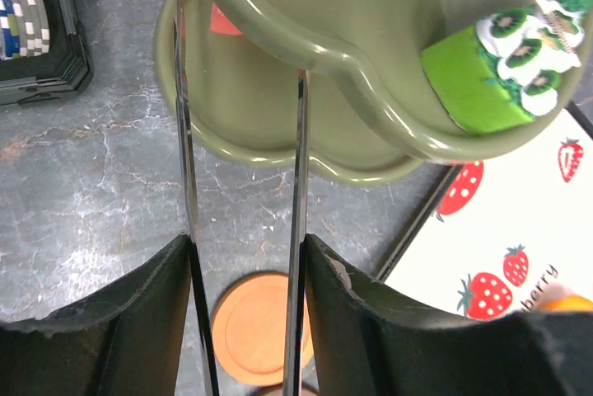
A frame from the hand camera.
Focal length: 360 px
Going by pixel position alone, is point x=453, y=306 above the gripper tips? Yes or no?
no
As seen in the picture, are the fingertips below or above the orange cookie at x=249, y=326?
above
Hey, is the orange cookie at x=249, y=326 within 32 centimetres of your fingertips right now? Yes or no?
yes
